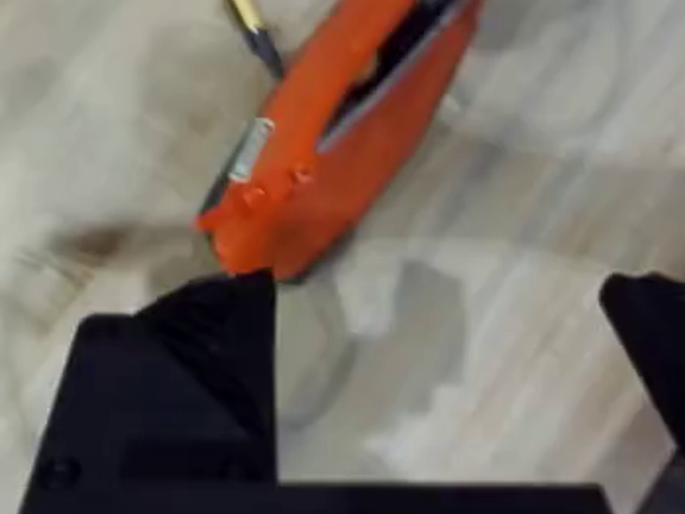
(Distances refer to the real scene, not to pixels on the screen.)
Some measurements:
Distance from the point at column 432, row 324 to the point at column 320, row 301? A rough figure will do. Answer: 0.07 m.
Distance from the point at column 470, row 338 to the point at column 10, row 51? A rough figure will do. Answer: 0.33 m.
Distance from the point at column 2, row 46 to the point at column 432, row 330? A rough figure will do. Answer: 0.31 m.
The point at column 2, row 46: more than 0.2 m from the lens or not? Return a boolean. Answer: True
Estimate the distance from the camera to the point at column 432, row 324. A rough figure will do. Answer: 0.45 m.
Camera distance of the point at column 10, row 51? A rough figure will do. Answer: 0.41 m.
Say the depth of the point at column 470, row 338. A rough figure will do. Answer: 0.46 m.
